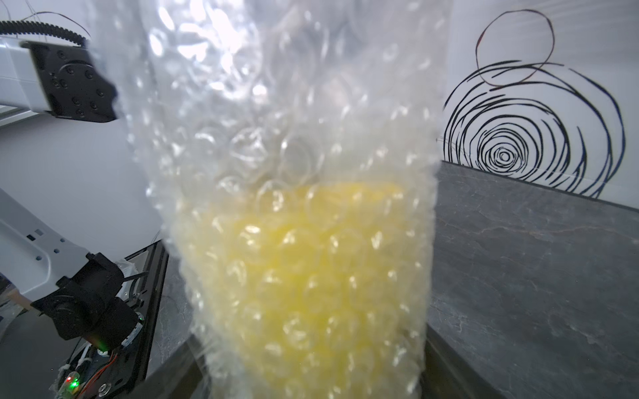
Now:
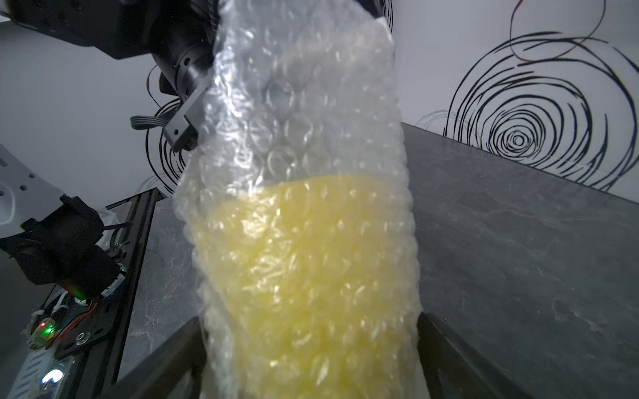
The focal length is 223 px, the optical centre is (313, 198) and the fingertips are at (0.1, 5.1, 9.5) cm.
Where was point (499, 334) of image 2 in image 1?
[497, 355]
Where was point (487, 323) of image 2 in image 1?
[485, 344]
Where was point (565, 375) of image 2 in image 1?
[566, 392]
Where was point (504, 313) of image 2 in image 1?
[501, 332]
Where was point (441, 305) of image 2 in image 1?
[439, 328]
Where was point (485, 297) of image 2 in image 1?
[481, 317]
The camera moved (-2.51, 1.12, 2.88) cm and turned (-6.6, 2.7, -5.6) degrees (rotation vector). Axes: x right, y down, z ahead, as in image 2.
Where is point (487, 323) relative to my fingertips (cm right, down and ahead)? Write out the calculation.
Same point in image 1: (485, 344)
Lens distortion: small
With the camera's turn undone = (485, 344) rotated by (6.6, -2.7, 5.6) degrees = (446, 320)
Shift in x = 446 - 487 = -41 px
Pixels from centre = 446 - 313 = 133 px
Depth = (focal length * move right - pixels from centre * move ahead) / shift = (223 * (-2.51) - 133 * 2.88) / (-41) = (-559.73 - 383.04) / (-41) = -942.77 / (-41) = 23.0 cm
Right of the camera ≈ 18.0 cm
Down from the camera ≈ 12.1 cm
Offset = (right, down, depth) - fingertips = (18.0, 12.1, 23.0) - (0.1, 5.1, 9.5) = (17.9, 7.0, 13.5) cm
If I closed now, would that point be between the fingertips? no
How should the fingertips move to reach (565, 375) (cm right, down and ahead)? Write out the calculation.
Same point in image 1: (566, 392)
Lens distortion: small
With the camera's turn undone = (566, 392) rotated by (6.6, -2.7, 5.6) degrees = (507, 363)
Shift in x = 507 - 565 = -58 px
Pixels from centre = 507 - 313 = 194 px
Depth = (focal length * move right - pixels from centre * move ahead) / shift = (223 * (-2.51) - 194 * 2.88) / (-58) = (-559.73 - 558.72) / (-58) = -1118.45 / (-58) = 19.3 cm
Right of the camera ≈ 21.9 cm
Down from the camera ≈ 14.3 cm
Offset = (right, down, depth) - fingertips = (21.9, 14.3, 19.3) - (0.1, 5.1, 9.5) = (21.8, 9.2, 9.8) cm
If I closed now, would that point be between the fingertips? no
